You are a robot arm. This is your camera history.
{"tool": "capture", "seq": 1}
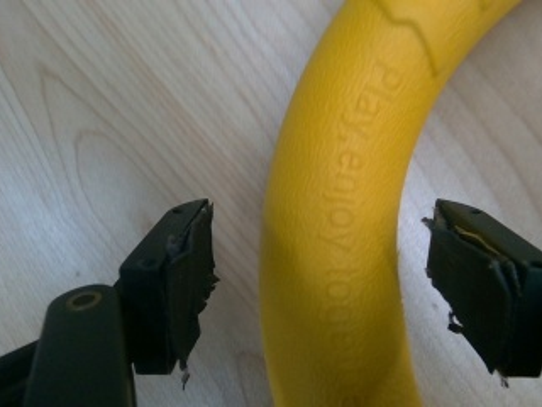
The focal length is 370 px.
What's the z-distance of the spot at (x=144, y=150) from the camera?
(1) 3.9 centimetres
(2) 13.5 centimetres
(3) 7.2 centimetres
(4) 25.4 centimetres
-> 2
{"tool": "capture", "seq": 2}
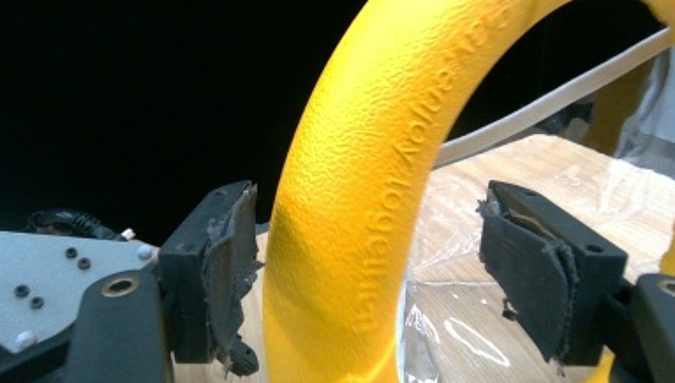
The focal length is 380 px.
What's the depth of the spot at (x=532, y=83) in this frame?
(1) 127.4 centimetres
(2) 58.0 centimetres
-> 1
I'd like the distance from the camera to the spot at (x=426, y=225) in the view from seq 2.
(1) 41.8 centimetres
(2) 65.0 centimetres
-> 1
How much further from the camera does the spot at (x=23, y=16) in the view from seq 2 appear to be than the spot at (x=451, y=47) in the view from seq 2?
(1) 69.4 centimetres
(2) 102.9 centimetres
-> 1
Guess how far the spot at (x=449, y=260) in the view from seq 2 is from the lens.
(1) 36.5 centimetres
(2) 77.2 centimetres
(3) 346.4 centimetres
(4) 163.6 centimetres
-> 1
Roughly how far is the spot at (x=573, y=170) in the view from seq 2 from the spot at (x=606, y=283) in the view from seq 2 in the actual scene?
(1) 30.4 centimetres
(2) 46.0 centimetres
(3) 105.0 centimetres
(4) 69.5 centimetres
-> 2
